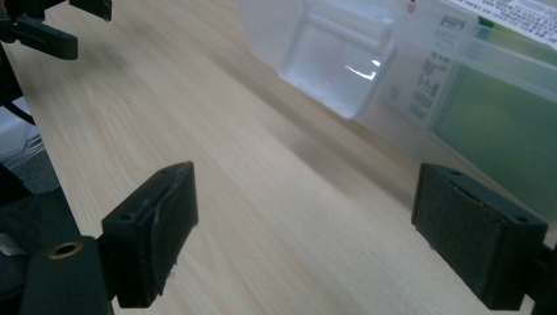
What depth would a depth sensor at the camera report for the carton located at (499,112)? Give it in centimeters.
Estimated at 13.9 centimeters.
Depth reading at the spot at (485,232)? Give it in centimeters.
It's 6.9 centimeters away.
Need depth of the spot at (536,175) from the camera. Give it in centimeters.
Close to 14.7 centimeters.
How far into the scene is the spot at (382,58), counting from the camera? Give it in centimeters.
Its depth is about 15.1 centimeters.
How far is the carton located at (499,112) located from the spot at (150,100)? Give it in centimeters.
~27.8 centimeters
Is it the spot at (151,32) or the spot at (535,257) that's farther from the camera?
That would be the spot at (151,32).
